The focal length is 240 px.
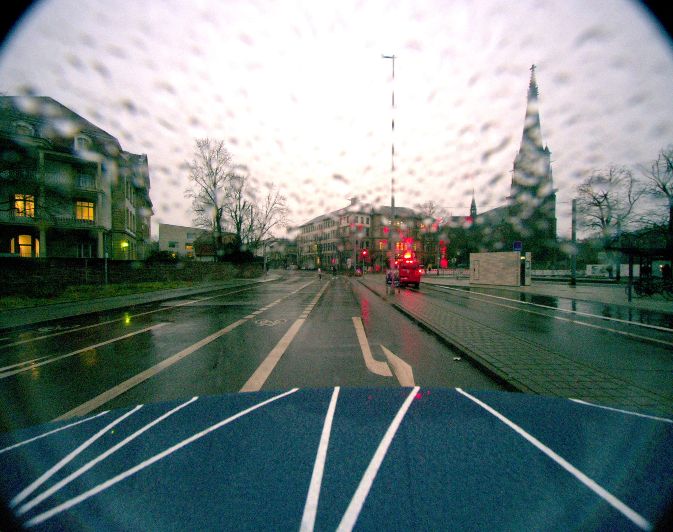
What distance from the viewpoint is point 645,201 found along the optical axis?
145 feet

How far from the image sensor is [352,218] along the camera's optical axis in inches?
3047

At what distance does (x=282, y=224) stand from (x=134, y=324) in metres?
31.3

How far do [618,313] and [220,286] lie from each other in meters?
23.4

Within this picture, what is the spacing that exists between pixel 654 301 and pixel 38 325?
2497 centimetres

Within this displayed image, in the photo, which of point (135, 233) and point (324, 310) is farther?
point (135, 233)

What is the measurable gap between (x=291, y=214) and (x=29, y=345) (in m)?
32.0

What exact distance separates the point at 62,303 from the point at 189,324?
8240 millimetres

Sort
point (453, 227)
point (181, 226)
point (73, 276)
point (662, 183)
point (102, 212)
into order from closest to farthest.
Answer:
point (73, 276)
point (102, 212)
point (662, 183)
point (453, 227)
point (181, 226)

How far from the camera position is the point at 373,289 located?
15.5 m

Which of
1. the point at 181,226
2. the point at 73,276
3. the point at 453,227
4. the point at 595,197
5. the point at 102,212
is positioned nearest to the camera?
the point at 73,276

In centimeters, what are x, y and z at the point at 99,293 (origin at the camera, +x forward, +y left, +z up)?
(1349, 1360, -144)

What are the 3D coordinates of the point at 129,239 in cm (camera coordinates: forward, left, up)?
(3405, 3003, 422)

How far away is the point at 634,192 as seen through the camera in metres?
37.4

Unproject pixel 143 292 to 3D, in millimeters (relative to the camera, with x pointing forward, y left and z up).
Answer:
(14976, 12342, -1483)

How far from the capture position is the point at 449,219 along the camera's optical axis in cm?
6397

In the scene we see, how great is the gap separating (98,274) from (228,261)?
13468mm

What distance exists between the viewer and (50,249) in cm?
2774

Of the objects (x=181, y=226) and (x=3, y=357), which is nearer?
(x=3, y=357)

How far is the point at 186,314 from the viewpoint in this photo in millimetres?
9005

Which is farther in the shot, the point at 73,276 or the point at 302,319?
the point at 73,276

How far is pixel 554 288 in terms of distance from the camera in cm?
1800

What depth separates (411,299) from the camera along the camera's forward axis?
34.5ft
